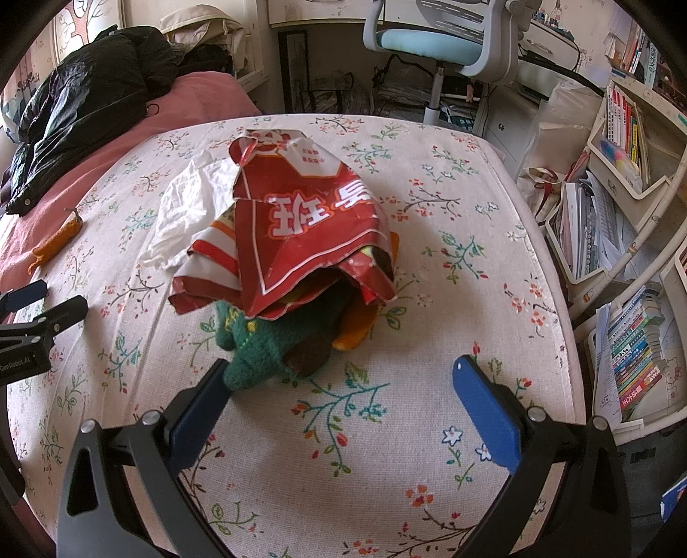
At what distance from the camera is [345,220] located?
4.44 inches

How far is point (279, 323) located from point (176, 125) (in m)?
0.471

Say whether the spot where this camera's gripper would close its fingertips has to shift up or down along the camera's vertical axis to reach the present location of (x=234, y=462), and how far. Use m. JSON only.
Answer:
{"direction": "down", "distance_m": 0.037}

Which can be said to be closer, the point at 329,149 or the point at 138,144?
the point at 329,149

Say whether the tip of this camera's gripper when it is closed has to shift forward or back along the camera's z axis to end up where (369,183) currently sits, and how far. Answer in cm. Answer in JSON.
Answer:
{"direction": "forward", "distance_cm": 5.8}

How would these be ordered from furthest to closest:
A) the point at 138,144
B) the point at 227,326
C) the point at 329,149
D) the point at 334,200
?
the point at 138,144 → the point at 329,149 → the point at 334,200 → the point at 227,326

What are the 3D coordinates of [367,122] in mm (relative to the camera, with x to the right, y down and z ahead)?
(26, -180, 245)

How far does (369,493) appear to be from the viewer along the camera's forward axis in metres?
0.081

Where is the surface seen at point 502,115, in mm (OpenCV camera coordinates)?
(570, -621, 661)

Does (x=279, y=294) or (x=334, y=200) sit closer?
(x=279, y=294)

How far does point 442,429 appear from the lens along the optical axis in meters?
0.094

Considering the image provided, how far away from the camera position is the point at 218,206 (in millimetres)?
156

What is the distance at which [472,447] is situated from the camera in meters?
0.088

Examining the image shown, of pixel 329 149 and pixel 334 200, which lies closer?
pixel 334 200

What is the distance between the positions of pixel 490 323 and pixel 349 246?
8.6cm

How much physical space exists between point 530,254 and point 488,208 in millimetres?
48

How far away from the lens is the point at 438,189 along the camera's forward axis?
0.598 feet

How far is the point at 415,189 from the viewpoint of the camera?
182mm

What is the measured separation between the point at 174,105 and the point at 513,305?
58.1cm

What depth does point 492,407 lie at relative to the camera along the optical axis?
2.80 inches

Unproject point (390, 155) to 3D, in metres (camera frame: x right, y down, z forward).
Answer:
(0.042, -0.117, 0.208)

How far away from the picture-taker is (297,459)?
90 millimetres

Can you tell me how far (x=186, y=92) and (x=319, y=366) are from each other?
0.584 metres

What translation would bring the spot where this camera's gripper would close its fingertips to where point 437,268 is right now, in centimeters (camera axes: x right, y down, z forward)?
(5.2, -4.8, 1.3)

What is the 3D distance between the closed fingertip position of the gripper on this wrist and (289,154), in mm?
116

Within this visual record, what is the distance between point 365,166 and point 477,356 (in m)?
0.165

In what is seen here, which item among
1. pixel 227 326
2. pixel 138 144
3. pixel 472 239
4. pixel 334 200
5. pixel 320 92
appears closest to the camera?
pixel 227 326
